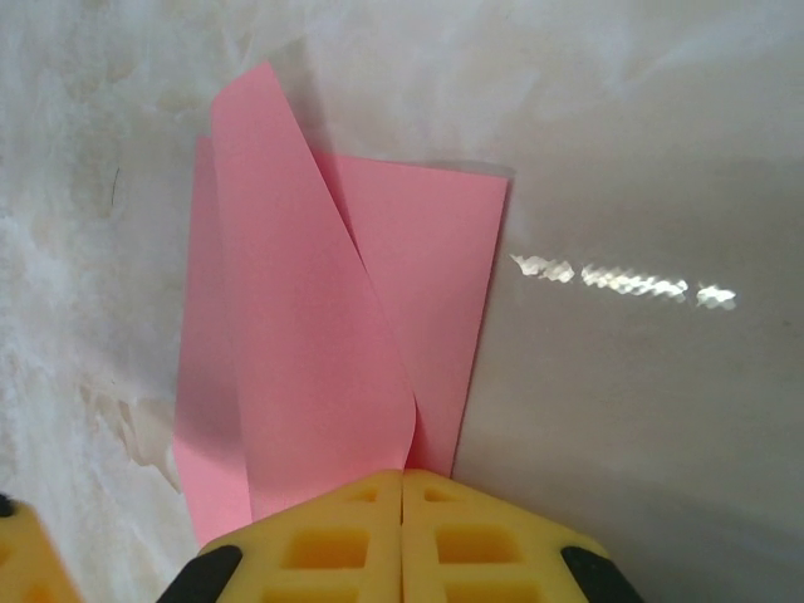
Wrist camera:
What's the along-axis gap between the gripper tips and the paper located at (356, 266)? Still 1.8 centimeters.
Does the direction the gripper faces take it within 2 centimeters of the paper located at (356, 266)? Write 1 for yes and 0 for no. 0
